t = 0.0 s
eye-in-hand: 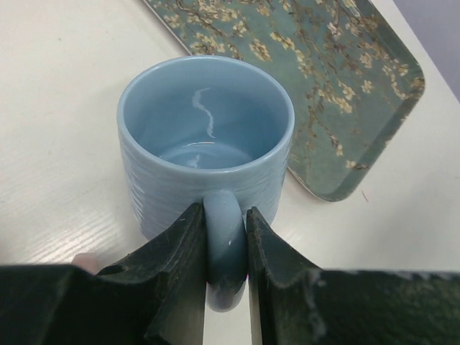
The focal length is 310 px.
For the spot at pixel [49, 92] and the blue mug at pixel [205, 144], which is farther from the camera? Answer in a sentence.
Ranking the spot at pixel [49, 92] and the blue mug at pixel [205, 144] by depth, the farther comes out as the spot at pixel [49, 92].
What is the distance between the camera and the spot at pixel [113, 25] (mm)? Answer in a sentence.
The photo places the spot at pixel [113, 25] at a depth of 311 millimeters.
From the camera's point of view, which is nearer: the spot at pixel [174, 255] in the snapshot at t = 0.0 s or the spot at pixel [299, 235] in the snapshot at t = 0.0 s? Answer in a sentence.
Comparing the spot at pixel [174, 255] in the snapshot at t = 0.0 s with the spot at pixel [299, 235] in the snapshot at t = 0.0 s, the nearer to the camera is the spot at pixel [174, 255] in the snapshot at t = 0.0 s.
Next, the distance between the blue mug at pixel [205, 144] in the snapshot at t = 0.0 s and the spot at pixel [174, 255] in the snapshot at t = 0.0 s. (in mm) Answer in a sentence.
The actual distance between the blue mug at pixel [205, 144] in the snapshot at t = 0.0 s and the spot at pixel [174, 255] in the snapshot at t = 0.0 s is close to 130 millimeters.
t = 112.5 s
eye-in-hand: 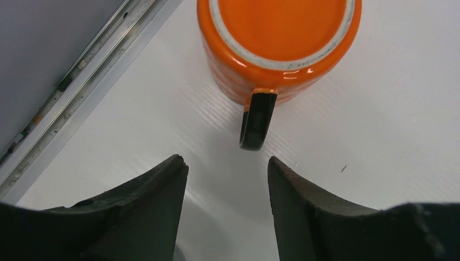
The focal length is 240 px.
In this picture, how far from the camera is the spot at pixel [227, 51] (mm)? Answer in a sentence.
Looking through the camera, the spot at pixel [227, 51] is about 112 millimeters away.
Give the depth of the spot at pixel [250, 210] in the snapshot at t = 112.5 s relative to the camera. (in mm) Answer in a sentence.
The estimated depth of the spot at pixel [250, 210] in the snapshot at t = 112.5 s from the camera is 195 millimeters.
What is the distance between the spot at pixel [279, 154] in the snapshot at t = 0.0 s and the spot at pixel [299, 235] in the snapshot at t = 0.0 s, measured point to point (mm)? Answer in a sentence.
Taking depth into account, the spot at pixel [279, 154] in the snapshot at t = 0.0 s and the spot at pixel [299, 235] in the snapshot at t = 0.0 s are 201 millimeters apart.
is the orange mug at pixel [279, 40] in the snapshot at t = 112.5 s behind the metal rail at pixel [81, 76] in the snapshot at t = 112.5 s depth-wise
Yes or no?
no
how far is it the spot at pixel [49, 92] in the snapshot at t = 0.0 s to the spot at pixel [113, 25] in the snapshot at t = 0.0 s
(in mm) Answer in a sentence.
The spot at pixel [49, 92] in the snapshot at t = 0.0 s and the spot at pixel [113, 25] in the snapshot at t = 0.0 s are 95 millimeters apart.
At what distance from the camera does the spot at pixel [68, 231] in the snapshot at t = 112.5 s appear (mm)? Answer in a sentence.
The range from the camera to the spot at pixel [68, 231] in the snapshot at t = 112.5 s is 48 millimeters.
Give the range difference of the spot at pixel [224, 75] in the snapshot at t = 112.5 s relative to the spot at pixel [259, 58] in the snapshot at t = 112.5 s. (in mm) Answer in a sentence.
Along the viewing axis, the spot at pixel [224, 75] in the snapshot at t = 112.5 s lies beyond the spot at pixel [259, 58] in the snapshot at t = 112.5 s by 23 millimeters.
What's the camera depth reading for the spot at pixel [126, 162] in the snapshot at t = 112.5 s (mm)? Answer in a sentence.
The photo places the spot at pixel [126, 162] in the snapshot at t = 112.5 s at a depth of 195 millimeters.
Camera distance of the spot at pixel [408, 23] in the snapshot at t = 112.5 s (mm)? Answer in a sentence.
Looking through the camera, the spot at pixel [408, 23] in the snapshot at t = 112.5 s is about 194 millimeters away.
